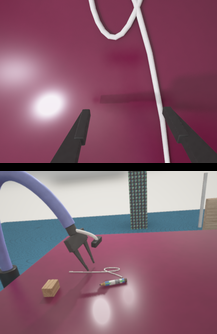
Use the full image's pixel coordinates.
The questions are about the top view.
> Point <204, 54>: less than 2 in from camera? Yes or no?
No.
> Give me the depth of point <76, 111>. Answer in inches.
5.4 in from the camera.
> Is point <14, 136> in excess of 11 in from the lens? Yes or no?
No.
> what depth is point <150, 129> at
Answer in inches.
About 5.2 in from the camera.
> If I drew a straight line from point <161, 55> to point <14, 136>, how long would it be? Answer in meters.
I get 0.171 m.
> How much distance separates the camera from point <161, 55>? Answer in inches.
Depth: 4.8 in.
